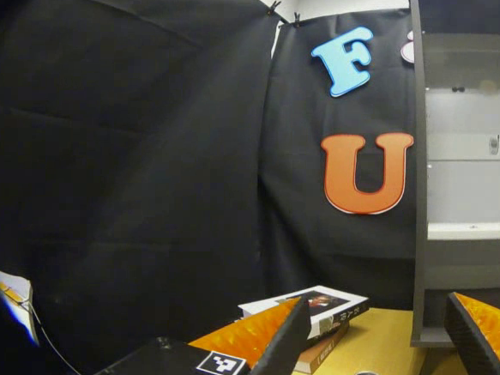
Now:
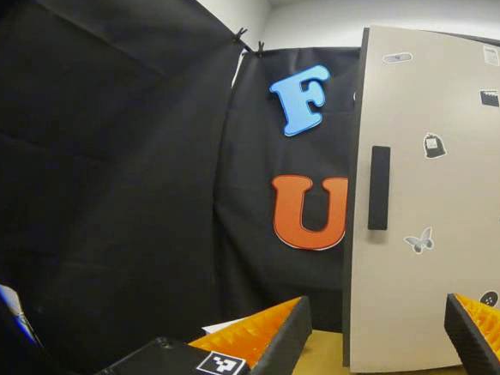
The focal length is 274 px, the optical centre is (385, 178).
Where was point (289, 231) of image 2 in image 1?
[342, 194]
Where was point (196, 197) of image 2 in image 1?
[239, 165]
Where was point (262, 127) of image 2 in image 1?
[306, 91]
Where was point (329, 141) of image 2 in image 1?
[380, 97]
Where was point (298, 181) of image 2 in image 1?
[349, 140]
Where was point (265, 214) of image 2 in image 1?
[314, 179]
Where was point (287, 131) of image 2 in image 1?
[334, 92]
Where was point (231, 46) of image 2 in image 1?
[266, 18]
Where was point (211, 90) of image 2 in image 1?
[249, 58]
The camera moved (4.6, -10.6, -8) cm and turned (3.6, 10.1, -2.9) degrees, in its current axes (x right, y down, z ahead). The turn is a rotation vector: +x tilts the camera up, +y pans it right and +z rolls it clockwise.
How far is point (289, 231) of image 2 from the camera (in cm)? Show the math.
Match in image 1: (342, 194)
Lens distortion: too large to triangulate
Estimated depth ≈ 88.6 cm
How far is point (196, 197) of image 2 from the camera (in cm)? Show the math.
Match in image 1: (239, 165)
Lens distortion: too large to triangulate
Estimated depth ≈ 81.4 cm
